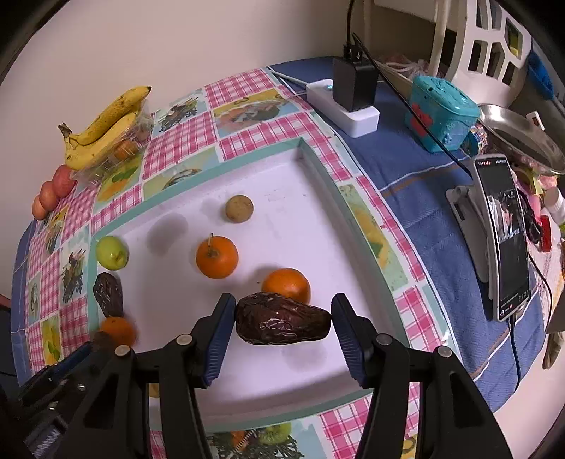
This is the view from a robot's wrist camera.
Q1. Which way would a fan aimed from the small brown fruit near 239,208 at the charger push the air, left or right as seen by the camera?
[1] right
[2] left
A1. 1

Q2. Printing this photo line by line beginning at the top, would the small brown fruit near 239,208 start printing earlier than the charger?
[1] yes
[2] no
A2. 2

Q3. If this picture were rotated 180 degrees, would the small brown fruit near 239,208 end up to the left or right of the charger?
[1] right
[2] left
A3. 1

